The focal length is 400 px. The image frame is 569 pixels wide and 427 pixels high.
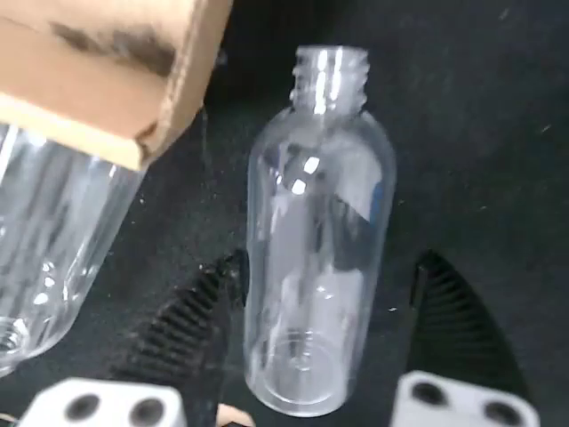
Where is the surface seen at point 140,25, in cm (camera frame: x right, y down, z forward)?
(-3.7, -4.9, 10.7)

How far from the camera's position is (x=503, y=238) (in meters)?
0.144

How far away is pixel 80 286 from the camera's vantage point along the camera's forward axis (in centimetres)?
15.3

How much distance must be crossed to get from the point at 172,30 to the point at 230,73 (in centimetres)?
2.2

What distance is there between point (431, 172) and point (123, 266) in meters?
0.116

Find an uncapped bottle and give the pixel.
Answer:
[320, 177]

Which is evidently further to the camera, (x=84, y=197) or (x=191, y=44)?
(x=84, y=197)

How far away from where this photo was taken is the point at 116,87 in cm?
9.3

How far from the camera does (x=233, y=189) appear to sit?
138 mm

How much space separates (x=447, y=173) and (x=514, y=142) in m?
0.022

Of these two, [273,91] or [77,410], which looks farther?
[273,91]

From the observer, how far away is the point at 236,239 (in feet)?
0.480

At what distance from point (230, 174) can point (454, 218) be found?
0.261ft

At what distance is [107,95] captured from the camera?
0.087 m

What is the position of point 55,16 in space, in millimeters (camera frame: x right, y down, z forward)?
(-59, -50, 106)

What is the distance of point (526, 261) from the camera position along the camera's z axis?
5.83 inches

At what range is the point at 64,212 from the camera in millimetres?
134

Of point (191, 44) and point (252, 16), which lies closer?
point (191, 44)
